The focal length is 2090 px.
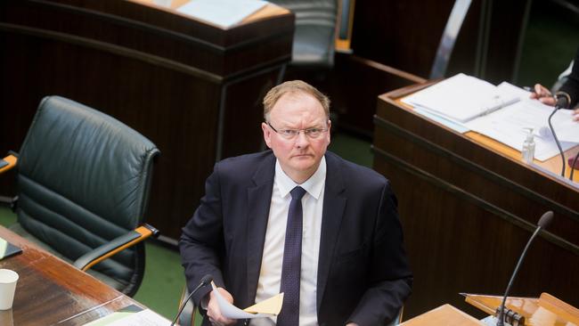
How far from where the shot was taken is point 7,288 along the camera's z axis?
564 centimetres

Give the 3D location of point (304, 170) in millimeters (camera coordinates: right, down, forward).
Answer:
(42, 22, 6039)

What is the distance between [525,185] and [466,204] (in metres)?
0.48

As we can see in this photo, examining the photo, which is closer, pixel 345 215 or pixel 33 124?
pixel 345 215

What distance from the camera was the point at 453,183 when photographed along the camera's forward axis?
25.2 feet

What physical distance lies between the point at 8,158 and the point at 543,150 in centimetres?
194

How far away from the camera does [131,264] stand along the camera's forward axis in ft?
23.7

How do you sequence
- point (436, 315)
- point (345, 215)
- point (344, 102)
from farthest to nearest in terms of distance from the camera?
1. point (344, 102)
2. point (345, 215)
3. point (436, 315)

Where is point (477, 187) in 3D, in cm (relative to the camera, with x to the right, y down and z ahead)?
(67, 9, 751)

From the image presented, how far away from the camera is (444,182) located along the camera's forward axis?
774cm

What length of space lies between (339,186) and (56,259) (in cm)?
90

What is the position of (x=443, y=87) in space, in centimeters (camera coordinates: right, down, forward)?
(60, -29, 817)

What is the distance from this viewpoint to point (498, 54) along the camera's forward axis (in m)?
12.1

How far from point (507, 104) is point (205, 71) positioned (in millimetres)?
1520

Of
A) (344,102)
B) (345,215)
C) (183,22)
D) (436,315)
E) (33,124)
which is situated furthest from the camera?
(344,102)

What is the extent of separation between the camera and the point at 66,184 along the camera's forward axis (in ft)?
24.0

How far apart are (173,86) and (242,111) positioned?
0.36 m

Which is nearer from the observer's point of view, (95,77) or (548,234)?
(548,234)

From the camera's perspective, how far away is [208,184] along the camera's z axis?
636cm

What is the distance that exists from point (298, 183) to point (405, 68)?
19.1ft

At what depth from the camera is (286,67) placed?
9937 mm

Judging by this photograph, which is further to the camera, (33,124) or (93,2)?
(93,2)

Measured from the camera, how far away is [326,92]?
12.3 meters
